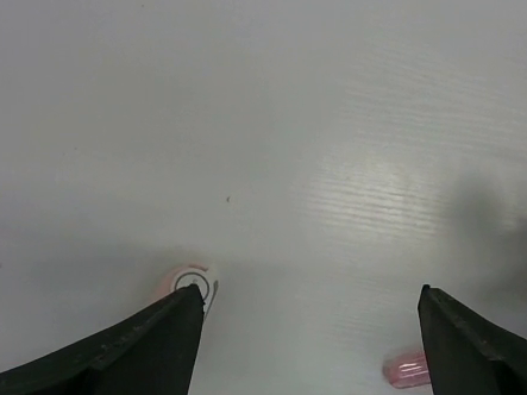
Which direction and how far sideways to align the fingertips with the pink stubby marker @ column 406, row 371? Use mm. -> 61 to the right
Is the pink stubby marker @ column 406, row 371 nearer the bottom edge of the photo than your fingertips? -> yes
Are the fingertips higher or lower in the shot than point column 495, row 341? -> higher
